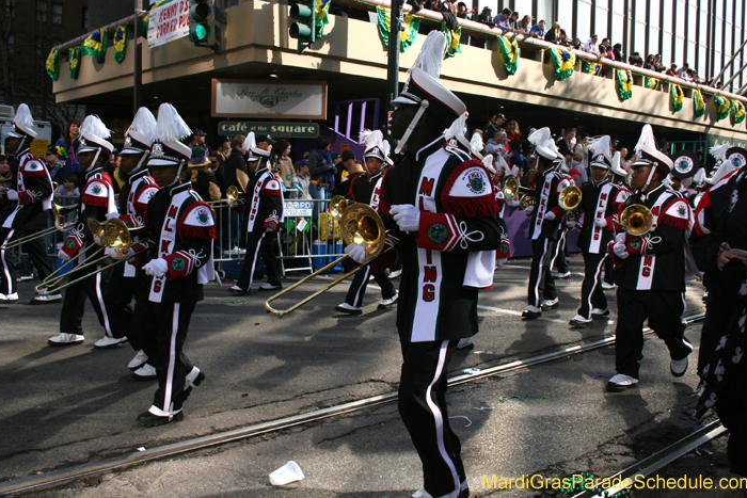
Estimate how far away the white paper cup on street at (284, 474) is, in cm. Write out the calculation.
Edge pixels: (269, 479), (302, 470)
Real size ≈ 18.6 cm
Size in pixels = √((302 - 269)² + (479 - 470)²) = 34 px
Focal length ≈ 680 px
Depth = focal length × real size / size in pixels = 680 × 18.6 / 34 = 372.0 cm
